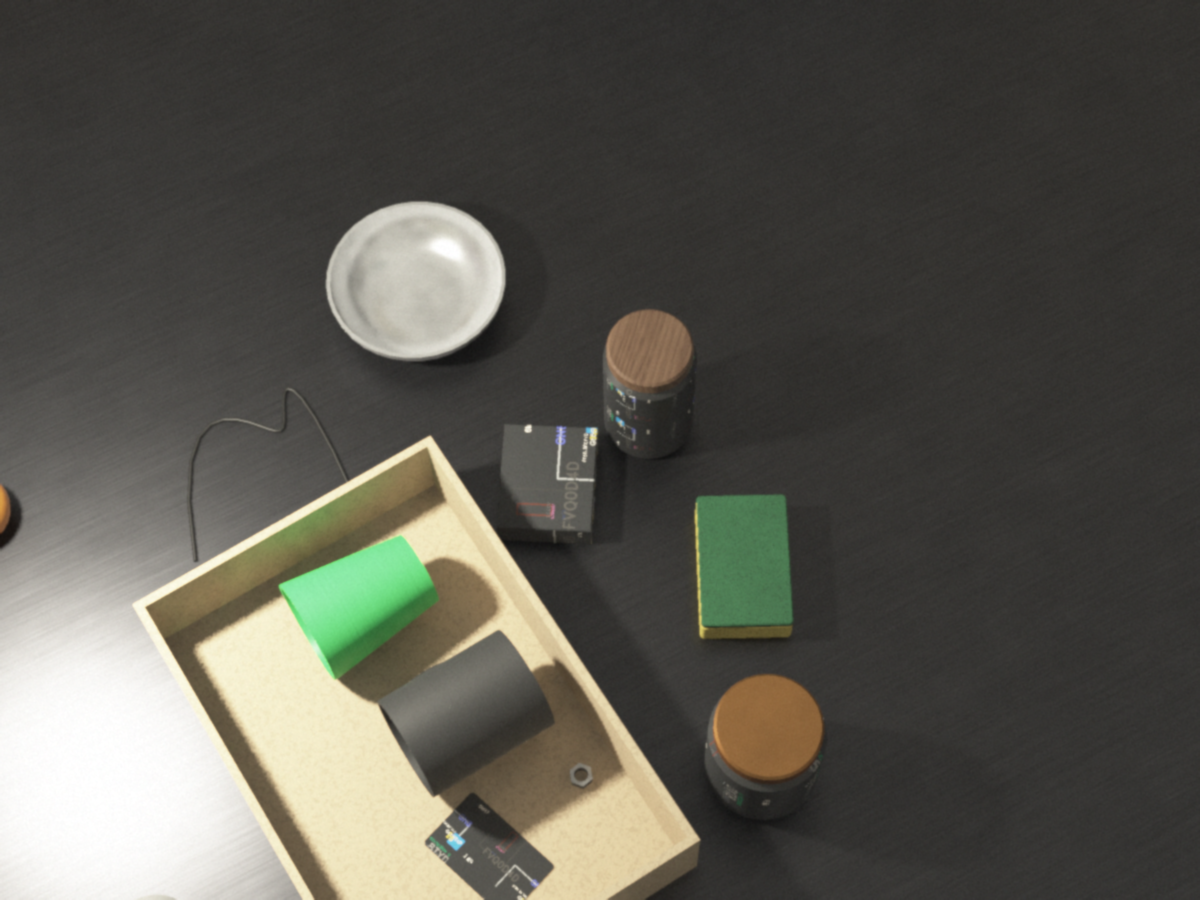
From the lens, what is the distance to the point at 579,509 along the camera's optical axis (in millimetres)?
1679

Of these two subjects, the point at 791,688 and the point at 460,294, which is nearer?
the point at 791,688

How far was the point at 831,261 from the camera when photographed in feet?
5.915

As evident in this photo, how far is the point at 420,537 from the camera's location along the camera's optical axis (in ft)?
5.564

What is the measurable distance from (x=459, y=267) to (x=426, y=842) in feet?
1.622

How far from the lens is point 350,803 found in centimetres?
160.4

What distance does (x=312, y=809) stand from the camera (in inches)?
63.09

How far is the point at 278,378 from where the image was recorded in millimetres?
1762

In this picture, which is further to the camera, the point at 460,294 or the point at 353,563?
the point at 460,294

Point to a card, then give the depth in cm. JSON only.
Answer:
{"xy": [488, 852], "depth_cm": 158.6}

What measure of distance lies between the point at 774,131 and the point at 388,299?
37.1 cm

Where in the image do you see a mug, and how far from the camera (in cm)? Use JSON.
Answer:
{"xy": [466, 712], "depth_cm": 153.9}

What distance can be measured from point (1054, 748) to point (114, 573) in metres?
0.748

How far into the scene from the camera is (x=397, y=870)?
62.28 inches

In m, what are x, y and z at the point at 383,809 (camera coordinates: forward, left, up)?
(1.602, 0.163, -0.271)

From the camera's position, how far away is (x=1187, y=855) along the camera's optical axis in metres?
1.583

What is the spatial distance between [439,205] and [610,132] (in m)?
0.179

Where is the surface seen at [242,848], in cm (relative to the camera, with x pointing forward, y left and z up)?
(159.3, 26.8, -29.9)

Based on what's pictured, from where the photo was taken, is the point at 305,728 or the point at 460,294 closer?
the point at 305,728
